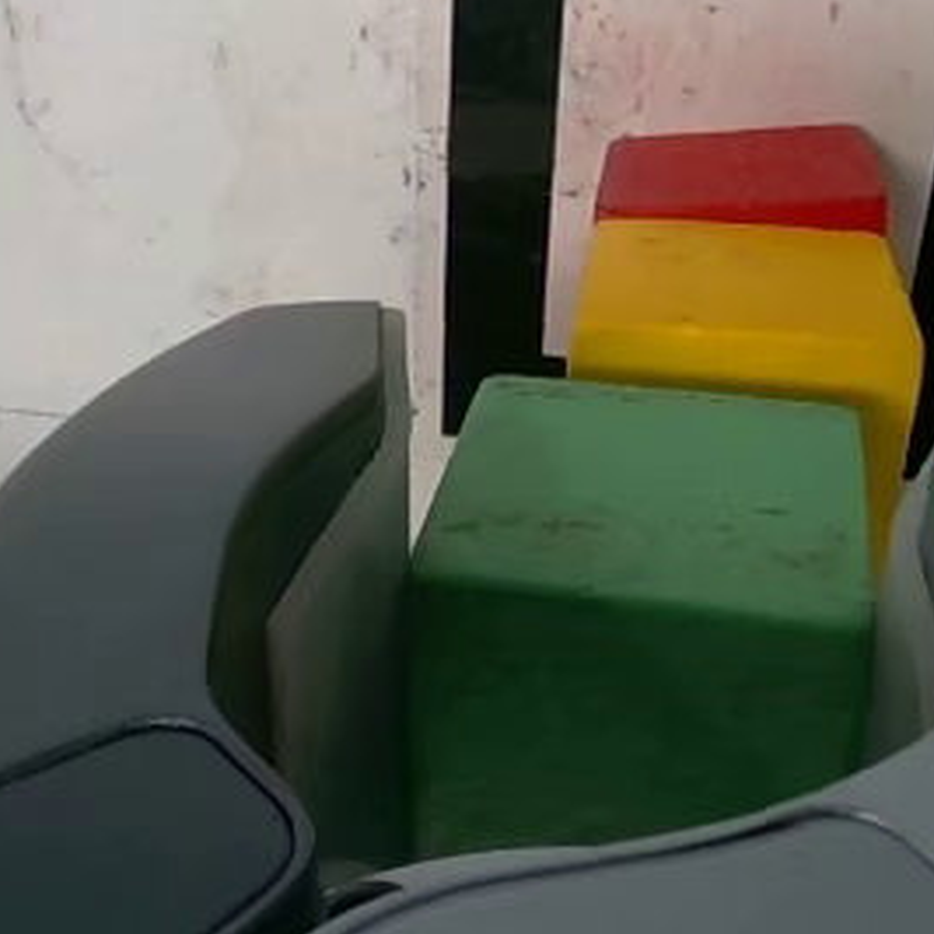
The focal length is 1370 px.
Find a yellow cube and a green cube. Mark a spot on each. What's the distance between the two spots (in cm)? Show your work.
Yellow cube: at (704, 306), depth ≈ 15.9 cm
Green cube: at (666, 648), depth ≈ 11.0 cm
Offset across the image ≈ 3.8 cm
Depth offset = 15.9 - 11.0 = 4.9 cm
Total distance = sqrt(offset across the image^2 + depth offset^2) = sqrt(3.8^2 + 4.9^2) = 6.2 cm
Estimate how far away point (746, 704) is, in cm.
11.0
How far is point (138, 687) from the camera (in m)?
0.079
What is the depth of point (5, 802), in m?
0.073
